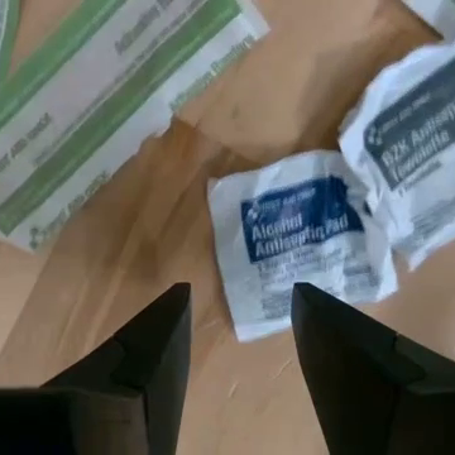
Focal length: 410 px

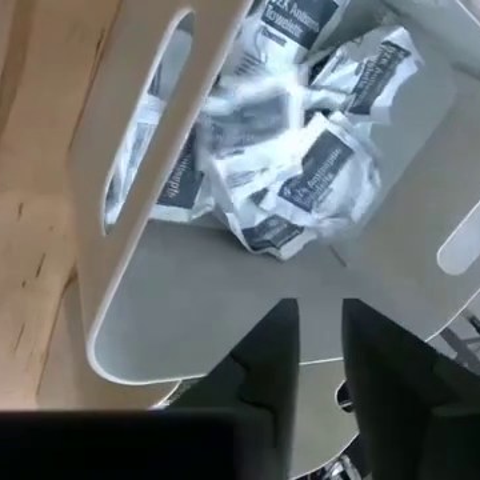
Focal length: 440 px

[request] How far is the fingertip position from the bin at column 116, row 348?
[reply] Around 6.6 cm.
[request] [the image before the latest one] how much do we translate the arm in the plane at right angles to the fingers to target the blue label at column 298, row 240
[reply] Right: 1.5 cm, then up: 1.2 cm.
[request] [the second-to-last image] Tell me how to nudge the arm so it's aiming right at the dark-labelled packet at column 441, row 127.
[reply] Right: 5.5 cm, then up: 4.3 cm.
